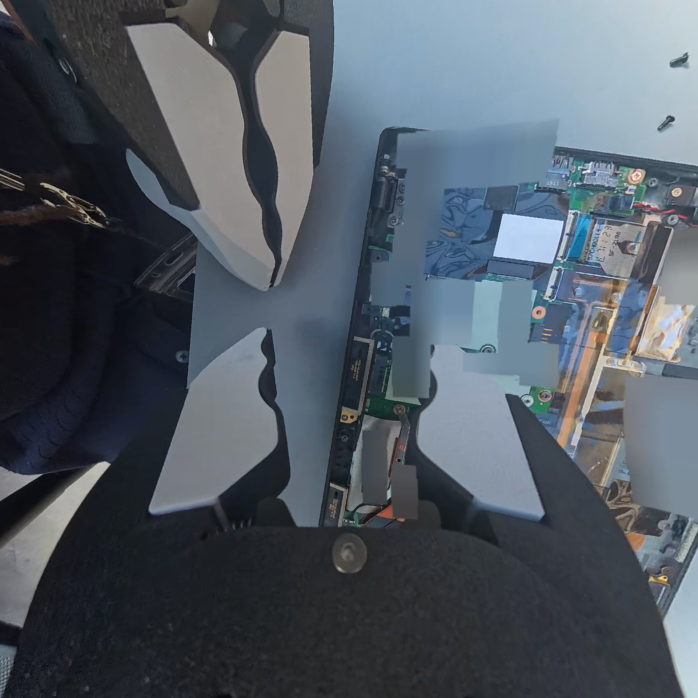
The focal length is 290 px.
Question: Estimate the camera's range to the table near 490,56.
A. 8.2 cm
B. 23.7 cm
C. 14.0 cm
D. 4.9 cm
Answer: C

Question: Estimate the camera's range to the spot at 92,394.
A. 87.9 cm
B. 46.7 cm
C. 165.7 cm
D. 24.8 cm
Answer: D

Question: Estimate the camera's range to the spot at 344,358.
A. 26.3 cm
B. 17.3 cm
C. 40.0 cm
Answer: B

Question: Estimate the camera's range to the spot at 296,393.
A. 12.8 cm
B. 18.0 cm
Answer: B

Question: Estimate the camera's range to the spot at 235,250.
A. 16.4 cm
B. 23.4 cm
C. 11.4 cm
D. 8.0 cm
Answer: C

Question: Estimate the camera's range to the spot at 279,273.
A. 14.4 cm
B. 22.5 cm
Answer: A

